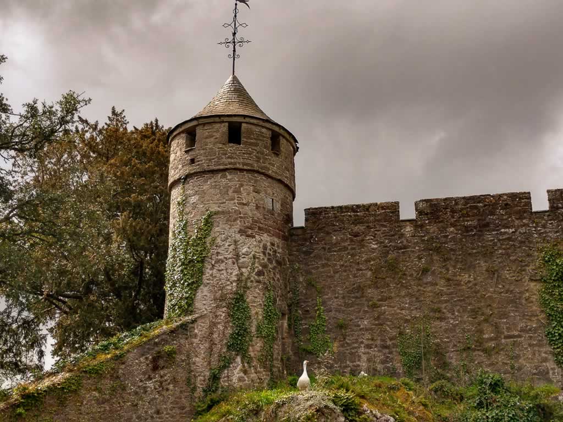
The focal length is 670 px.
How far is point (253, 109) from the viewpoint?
1850cm

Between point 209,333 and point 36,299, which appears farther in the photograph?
point 36,299

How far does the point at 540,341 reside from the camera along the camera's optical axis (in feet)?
52.4

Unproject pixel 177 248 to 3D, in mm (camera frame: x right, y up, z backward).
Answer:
(-2593, -942, -16859)

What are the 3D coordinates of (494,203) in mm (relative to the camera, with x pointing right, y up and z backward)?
(5448, 204, -17234)

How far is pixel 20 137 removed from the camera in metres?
16.8

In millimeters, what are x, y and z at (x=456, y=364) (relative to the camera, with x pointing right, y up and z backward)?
(4210, -3695, -16203)

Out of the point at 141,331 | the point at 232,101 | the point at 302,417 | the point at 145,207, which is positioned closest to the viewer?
the point at 302,417

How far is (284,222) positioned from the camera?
17766mm

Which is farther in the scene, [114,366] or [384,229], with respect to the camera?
[384,229]

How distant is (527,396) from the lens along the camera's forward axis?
1488cm

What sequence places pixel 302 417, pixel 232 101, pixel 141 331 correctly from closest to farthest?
1. pixel 302 417
2. pixel 141 331
3. pixel 232 101

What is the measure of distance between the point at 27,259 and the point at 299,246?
273 inches

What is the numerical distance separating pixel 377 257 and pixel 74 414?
324 inches

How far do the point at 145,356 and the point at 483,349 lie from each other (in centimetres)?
796

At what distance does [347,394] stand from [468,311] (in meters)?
4.96

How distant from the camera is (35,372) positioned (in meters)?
15.5

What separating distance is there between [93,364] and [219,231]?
14.3 ft

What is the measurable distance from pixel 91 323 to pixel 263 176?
7551 mm

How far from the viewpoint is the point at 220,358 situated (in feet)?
50.4

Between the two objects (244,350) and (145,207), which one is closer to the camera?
(244,350)

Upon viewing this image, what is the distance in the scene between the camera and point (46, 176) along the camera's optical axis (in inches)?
882

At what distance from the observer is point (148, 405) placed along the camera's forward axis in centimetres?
1449
